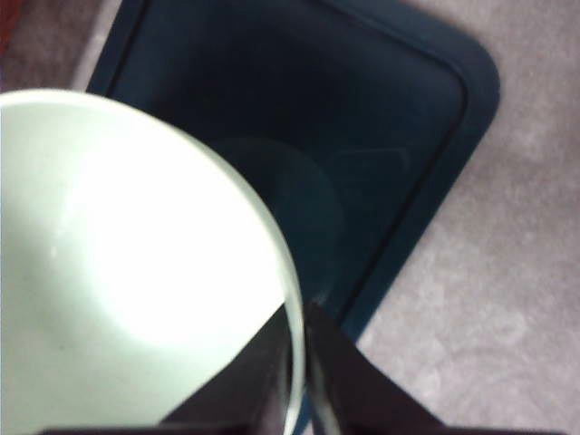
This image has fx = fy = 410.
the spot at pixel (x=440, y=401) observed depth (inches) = 7.1
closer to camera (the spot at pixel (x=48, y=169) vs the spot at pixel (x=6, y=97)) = spot at pixel (x=6, y=97)
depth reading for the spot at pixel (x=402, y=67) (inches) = 6.4
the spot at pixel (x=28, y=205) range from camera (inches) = 5.4
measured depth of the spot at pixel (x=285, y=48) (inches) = 6.7
